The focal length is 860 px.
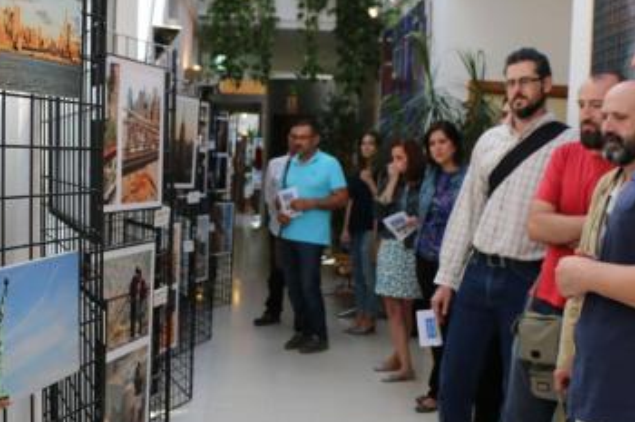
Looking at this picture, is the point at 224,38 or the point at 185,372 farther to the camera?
the point at 224,38

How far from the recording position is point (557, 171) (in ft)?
9.27

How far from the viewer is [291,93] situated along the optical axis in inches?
459

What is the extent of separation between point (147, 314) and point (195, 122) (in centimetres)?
166

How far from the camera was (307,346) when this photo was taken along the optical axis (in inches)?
229

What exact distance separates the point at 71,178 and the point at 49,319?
84cm

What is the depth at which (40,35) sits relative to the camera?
56.3 inches

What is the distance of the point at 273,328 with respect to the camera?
651cm

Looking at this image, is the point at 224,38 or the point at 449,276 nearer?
the point at 449,276

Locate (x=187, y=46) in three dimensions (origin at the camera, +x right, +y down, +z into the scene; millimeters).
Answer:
(-1307, -1657, 8661)

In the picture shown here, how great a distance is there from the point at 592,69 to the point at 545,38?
3.47 metres

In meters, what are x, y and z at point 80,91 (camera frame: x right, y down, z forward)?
(-0.45, -0.23, 1.63)

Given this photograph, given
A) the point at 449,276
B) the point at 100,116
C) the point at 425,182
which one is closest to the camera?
the point at 100,116

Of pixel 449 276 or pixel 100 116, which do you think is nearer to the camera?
pixel 100 116

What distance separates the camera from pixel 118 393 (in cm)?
247

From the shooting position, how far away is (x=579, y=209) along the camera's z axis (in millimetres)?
2767

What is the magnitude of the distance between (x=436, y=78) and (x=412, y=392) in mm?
3147

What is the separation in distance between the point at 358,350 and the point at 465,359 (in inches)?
111

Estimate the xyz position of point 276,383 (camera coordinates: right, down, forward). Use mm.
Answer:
(-238, 1004, 4964)

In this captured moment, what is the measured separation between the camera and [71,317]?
1.58 meters

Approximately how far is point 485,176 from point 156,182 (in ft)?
3.98

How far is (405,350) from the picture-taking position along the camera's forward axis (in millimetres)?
5209

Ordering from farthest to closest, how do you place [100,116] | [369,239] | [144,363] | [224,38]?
1. [224,38]
2. [369,239]
3. [144,363]
4. [100,116]
